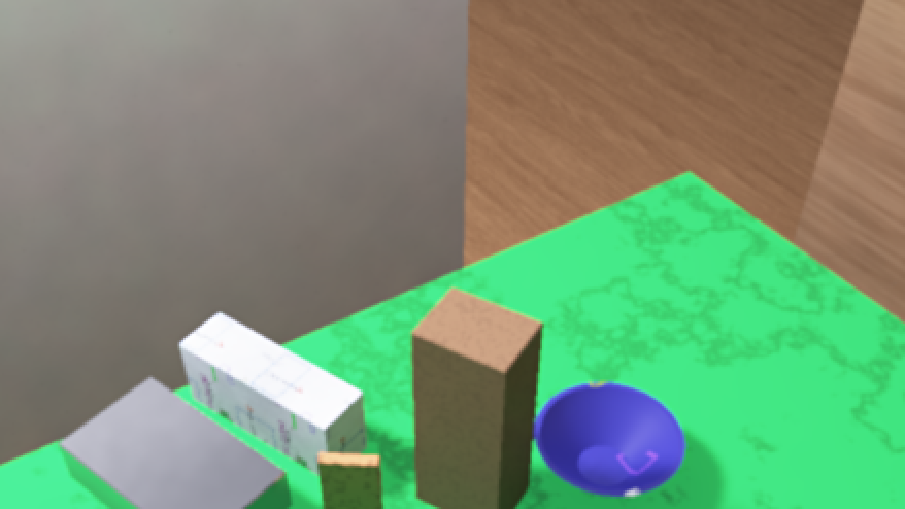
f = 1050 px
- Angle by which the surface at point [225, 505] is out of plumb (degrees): 89
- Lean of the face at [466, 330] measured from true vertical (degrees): 90
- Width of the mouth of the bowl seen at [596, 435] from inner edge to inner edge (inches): 3
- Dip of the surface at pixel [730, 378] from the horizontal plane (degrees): 0
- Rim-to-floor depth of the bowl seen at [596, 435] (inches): 1
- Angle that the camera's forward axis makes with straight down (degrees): 50
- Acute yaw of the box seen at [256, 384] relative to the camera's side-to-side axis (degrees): 35
